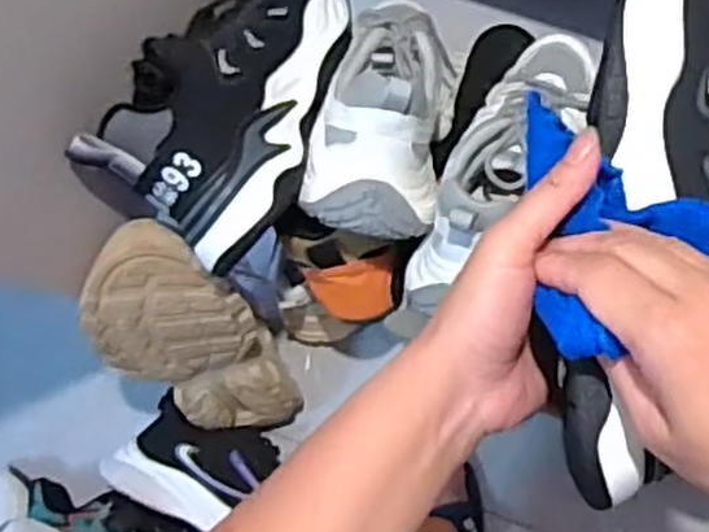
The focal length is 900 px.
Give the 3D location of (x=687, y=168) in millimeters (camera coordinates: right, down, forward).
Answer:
(153, -45, 402)

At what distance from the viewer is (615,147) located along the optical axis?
0.407m

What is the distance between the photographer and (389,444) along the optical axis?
0.367m

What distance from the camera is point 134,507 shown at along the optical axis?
0.814 metres

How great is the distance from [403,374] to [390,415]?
1.8cm

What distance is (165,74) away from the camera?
2.066 feet

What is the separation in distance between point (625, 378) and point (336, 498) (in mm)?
126

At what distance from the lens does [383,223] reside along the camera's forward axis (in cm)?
62.7

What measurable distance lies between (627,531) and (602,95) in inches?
20.45

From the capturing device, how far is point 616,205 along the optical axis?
397 millimetres

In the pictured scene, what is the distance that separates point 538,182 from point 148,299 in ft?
1.236

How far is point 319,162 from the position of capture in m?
0.639

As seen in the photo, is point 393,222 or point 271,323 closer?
point 393,222

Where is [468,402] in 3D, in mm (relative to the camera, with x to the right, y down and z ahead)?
(49, 58, 375)

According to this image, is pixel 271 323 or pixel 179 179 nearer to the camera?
pixel 179 179

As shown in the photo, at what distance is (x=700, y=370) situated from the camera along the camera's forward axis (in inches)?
12.30

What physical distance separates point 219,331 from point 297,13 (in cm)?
24.7

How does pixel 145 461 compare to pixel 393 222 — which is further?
pixel 145 461

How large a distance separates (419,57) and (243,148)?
0.143 metres

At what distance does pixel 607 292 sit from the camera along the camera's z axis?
340mm

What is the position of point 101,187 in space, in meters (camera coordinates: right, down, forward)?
(-0.176, -0.054, 0.682)
